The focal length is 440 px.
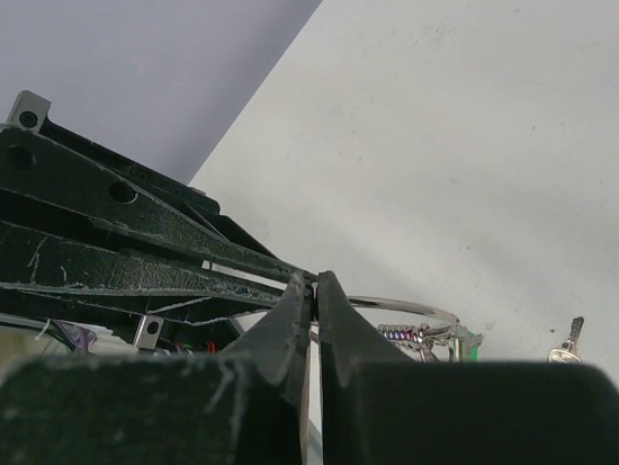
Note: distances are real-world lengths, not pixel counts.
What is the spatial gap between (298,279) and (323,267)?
0.415m

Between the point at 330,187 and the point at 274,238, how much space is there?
4.18 inches

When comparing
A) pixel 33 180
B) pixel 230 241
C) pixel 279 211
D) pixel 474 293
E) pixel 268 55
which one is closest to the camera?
pixel 33 180

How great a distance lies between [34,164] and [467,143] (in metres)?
0.443

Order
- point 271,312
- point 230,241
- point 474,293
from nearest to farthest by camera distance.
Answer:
point 271,312
point 230,241
point 474,293

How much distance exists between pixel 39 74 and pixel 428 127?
544mm

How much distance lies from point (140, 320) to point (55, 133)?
8.4 cm

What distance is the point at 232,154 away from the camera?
73.8cm

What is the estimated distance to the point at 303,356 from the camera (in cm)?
7.8

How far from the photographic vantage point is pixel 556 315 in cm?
37.8

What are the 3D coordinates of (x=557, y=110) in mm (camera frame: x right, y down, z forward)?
(256, -126, 441)

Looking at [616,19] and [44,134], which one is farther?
[616,19]

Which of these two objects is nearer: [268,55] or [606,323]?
[606,323]

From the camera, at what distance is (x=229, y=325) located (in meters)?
0.591

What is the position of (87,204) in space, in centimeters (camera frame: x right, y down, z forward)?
(-7.6, -1.0, 15.1)

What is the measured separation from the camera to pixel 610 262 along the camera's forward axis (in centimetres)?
36.8

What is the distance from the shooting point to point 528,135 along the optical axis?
1.478ft

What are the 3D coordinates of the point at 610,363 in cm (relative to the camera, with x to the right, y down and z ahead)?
(24.2, 10.5, 34.4)

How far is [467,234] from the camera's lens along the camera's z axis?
0.452 m

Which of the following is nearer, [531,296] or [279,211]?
[531,296]

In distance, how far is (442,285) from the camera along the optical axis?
44.8 centimetres

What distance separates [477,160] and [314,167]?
0.227 m

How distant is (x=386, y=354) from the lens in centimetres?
7.8
